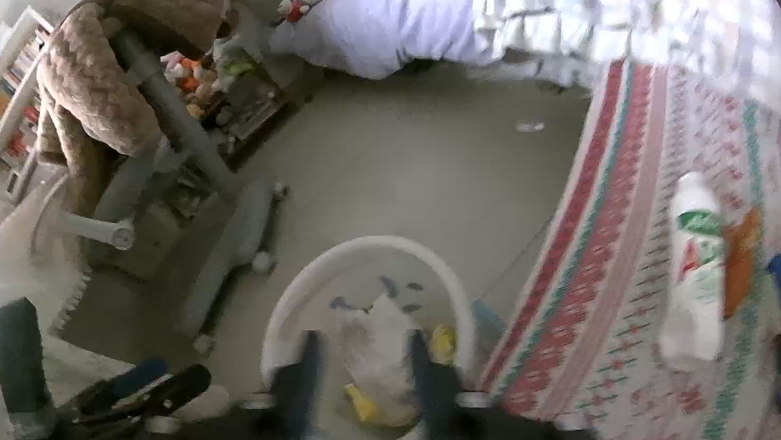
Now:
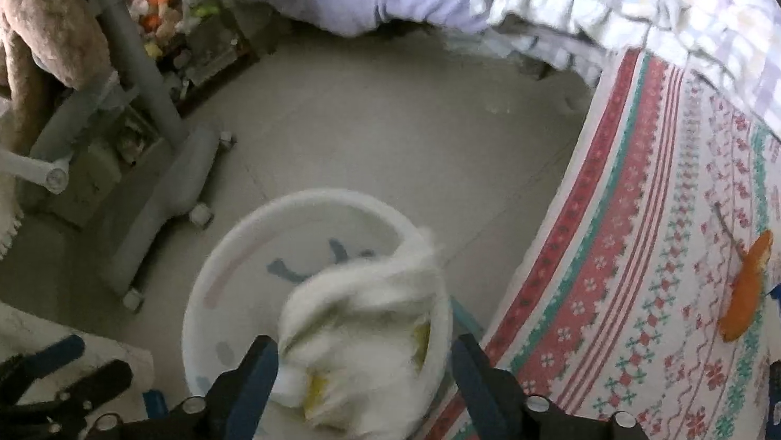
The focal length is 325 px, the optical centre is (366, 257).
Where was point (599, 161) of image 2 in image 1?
[590, 180]
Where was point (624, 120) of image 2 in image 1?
[612, 135]
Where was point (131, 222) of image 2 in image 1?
[197, 272]
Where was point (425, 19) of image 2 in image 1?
[442, 57]
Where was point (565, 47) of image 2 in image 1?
[566, 66]
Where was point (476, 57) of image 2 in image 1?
[498, 82]
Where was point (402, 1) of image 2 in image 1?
[418, 42]
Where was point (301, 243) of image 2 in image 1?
[357, 281]
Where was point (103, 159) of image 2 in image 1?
[161, 215]
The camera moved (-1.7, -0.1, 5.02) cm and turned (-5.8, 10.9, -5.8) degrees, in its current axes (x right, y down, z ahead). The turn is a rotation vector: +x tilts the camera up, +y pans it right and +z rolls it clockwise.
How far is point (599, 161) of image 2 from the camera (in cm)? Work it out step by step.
In image 1: (590, 180)
Lens distortion: too large to triangulate
Depth by eye ≈ 15.4 cm
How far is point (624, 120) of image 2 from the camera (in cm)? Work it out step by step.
In image 1: (612, 135)
Lens distortion: too large to triangulate
Depth by eye ≈ 15.8 cm
